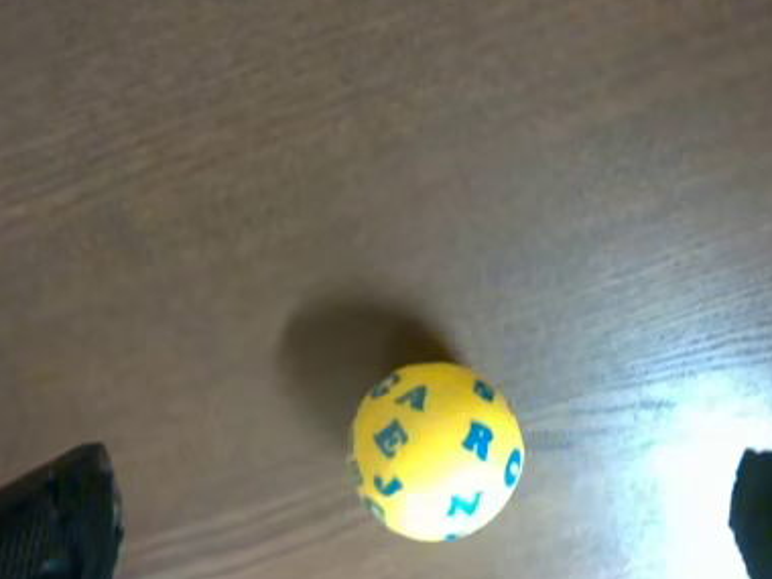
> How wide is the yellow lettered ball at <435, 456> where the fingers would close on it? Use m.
0.062 m.
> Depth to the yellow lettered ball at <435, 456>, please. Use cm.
22.7 cm.
